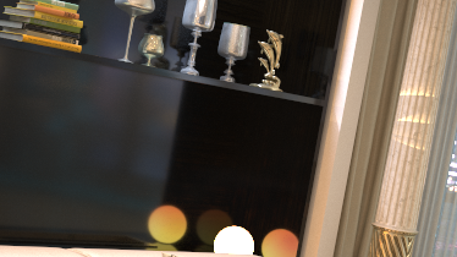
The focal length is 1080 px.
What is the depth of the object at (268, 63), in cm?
553.1
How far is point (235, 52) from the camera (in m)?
5.595
